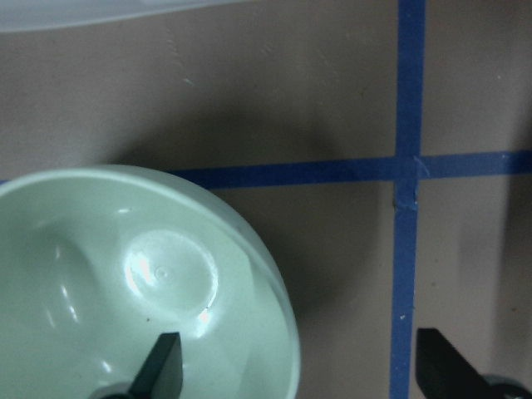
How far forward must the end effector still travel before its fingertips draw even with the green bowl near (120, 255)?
0.029 m
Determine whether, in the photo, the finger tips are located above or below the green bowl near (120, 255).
below
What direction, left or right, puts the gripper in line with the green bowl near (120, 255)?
left
